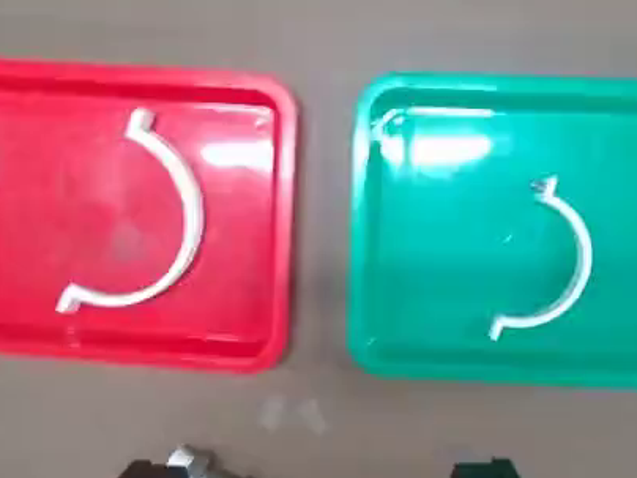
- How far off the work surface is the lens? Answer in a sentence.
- It's 55.6 centimeters up.
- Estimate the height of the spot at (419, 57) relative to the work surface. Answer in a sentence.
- It's 0.0 centimeters up.
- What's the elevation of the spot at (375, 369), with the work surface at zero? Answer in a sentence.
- It's 2.4 centimeters up.
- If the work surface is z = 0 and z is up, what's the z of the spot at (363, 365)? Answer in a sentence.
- Its height is 2.4 centimeters.
